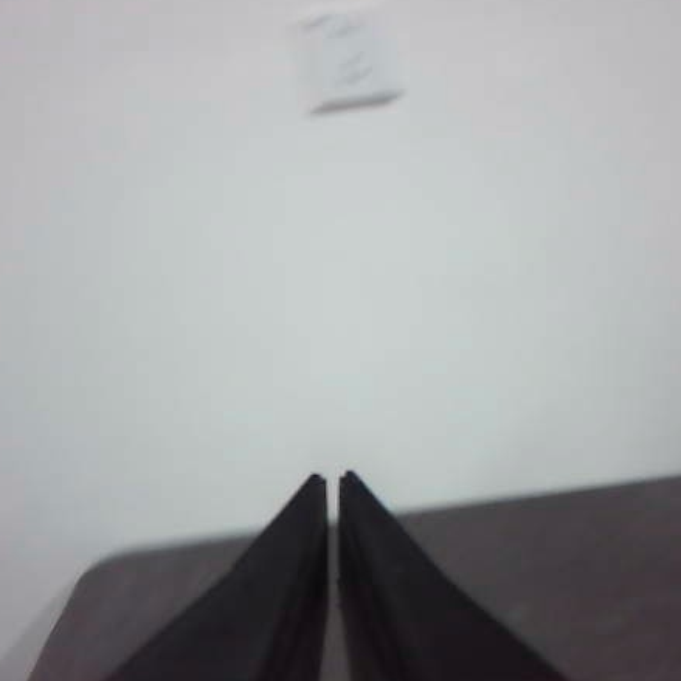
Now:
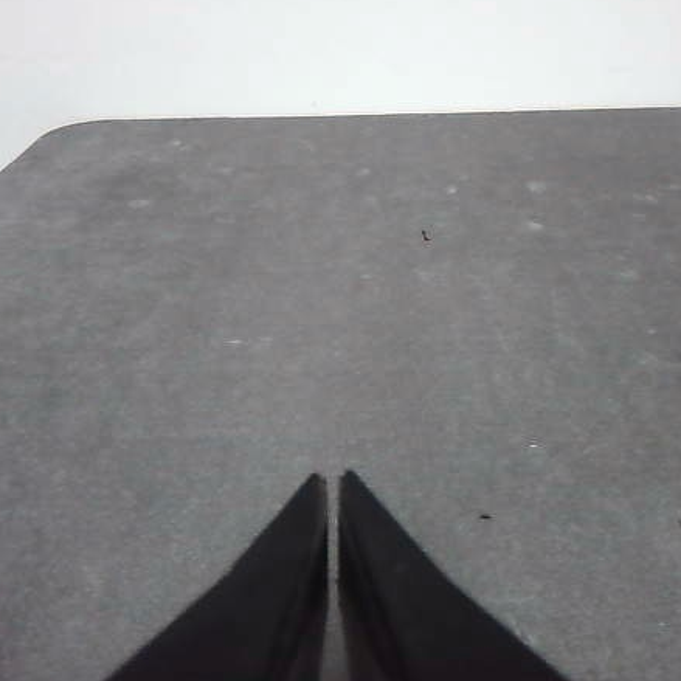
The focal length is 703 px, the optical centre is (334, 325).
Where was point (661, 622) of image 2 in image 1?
out of view
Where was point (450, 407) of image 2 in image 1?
out of view
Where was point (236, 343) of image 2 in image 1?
out of view
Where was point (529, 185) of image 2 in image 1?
hidden
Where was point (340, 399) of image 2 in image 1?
out of view
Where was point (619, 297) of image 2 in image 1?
out of view
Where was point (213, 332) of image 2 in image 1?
out of view
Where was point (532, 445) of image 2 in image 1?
out of view
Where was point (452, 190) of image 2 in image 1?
hidden
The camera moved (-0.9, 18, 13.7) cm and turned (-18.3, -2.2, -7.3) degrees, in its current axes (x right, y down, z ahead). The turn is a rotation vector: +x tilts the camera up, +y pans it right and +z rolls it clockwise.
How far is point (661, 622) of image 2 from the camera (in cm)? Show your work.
Match in image 1: out of view, so can't triangulate
Estimated depth ≈ 23.0 cm
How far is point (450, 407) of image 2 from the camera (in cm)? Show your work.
Match in image 1: out of view, so can't triangulate
Estimated depth ≈ 32.3 cm
